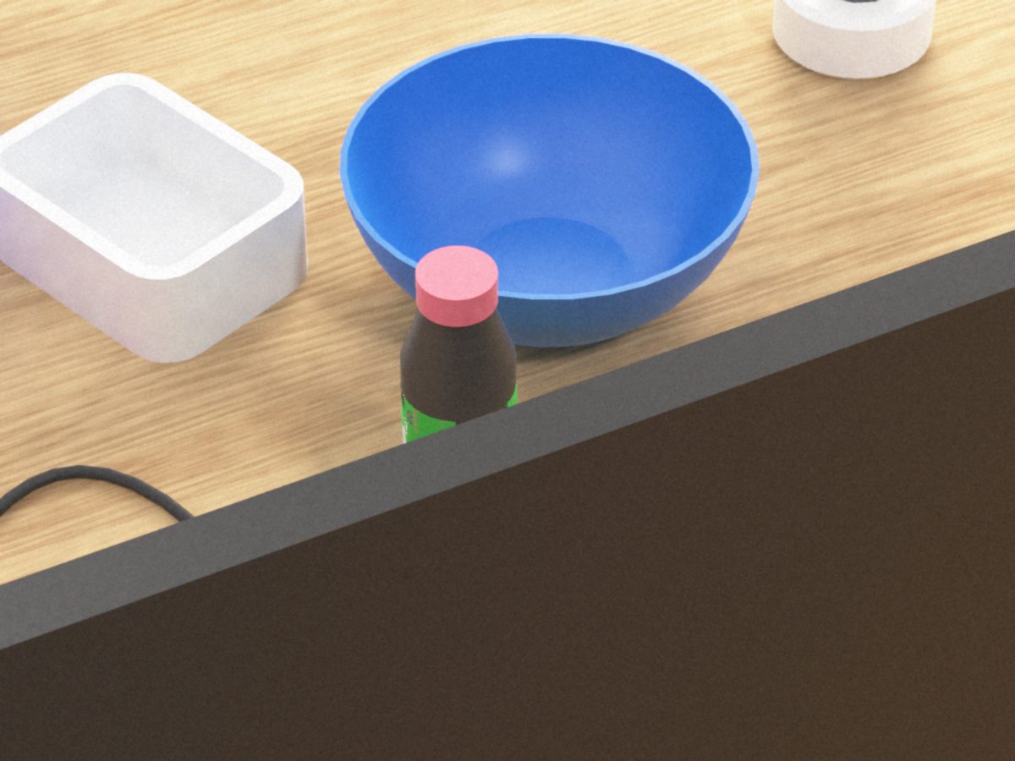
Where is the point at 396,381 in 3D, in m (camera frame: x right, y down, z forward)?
(-0.046, 0.001, 1.308)

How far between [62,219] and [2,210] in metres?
0.04

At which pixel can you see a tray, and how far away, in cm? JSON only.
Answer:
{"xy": [153, 212], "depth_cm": 138.3}

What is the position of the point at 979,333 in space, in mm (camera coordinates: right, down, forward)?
(128, -13, 858)

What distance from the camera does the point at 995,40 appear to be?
147.7 cm

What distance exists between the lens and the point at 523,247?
1.36 m

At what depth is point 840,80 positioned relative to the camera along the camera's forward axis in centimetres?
145.5

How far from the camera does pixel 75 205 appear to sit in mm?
1386

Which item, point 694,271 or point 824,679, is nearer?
point 824,679

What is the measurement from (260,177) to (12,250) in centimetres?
11.1

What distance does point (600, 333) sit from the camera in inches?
50.37

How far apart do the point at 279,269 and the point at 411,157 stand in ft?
0.26

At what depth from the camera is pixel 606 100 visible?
138.0cm

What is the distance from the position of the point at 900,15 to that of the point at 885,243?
0.408 feet

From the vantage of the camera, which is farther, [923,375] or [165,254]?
[165,254]

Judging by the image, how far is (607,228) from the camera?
1372 millimetres

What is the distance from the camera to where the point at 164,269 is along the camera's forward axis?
50.77 inches

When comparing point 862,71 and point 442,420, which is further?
point 862,71
